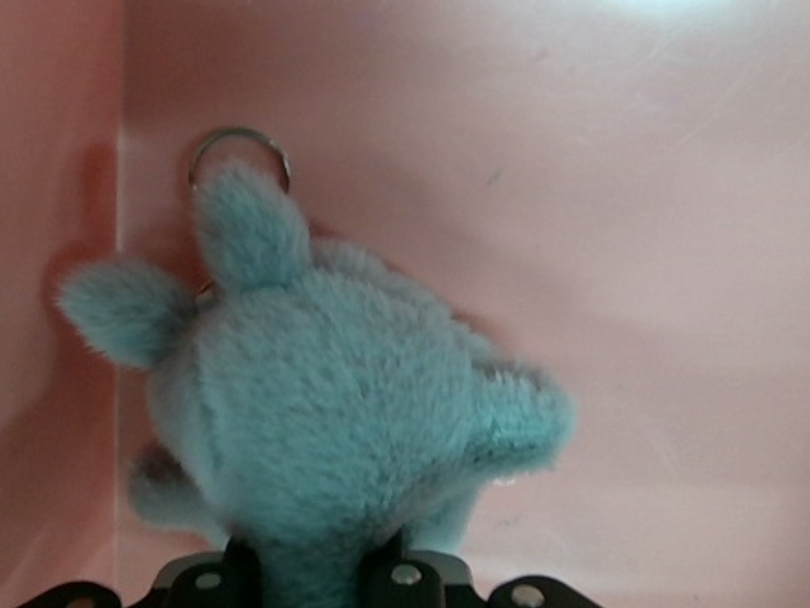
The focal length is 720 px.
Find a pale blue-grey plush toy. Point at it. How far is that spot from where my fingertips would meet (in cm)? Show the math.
Where the fingertips would meet: pixel (323, 520), depth ≈ 16.4 cm
Pale blue-grey plush toy: pixel (331, 413), depth ≈ 12.5 cm
Ahead = object depth − fingertip depth = 12.5 − 16.4 = -3.9 cm
Right of the fingertips ≈ 0.4 cm
Down from the fingertips ≈ -3.3 cm
Distance = √(ahead² + right² + down²) = √((-3.9)² + 0.4² + (-3.3)²) = 5.1 cm
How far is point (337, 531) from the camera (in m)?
0.122
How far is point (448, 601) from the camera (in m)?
0.116
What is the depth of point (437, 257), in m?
0.175
